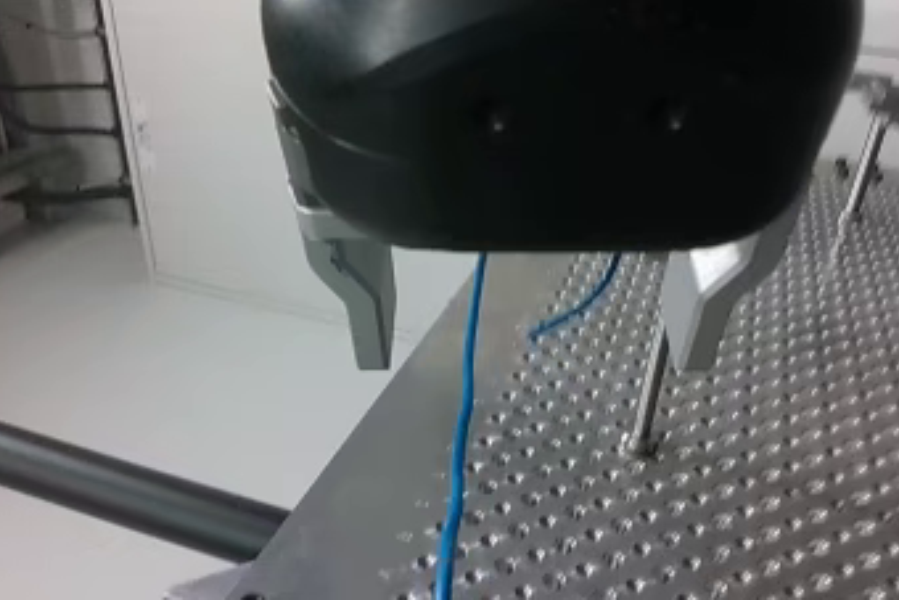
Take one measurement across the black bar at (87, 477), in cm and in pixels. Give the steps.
Actual size: about 2.8 cm
Edges: (77, 511), (95, 453)
Size in the image = sqrt((95 - 77)^2 + (511 - 453)^2) = 61 px
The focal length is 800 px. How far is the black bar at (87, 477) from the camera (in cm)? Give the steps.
Depth = focal length * actual size / size in the image = 800 * 2.8 / 61 = 36.7 cm
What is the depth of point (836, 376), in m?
0.458
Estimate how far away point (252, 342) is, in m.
1.650
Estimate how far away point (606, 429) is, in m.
0.404
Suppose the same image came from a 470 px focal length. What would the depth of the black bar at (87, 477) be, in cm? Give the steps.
Depth = focal length * actual size / size in the image = 470 * 2.8 / 61 = 21.6 cm
